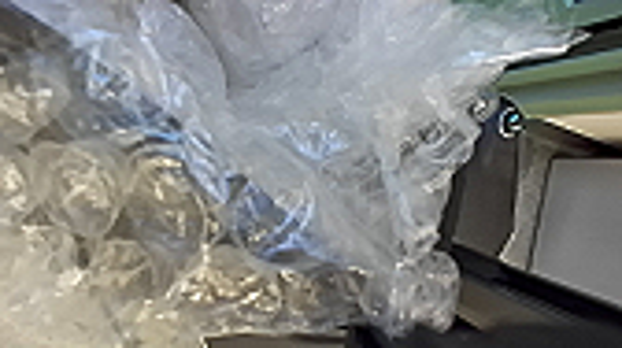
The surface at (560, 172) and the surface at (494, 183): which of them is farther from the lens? surface at (560, 172)
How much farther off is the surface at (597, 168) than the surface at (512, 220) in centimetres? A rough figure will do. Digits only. 32
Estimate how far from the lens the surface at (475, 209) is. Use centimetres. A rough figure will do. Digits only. 59
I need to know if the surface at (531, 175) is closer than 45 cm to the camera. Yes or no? No
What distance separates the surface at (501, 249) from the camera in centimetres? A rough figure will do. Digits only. 61
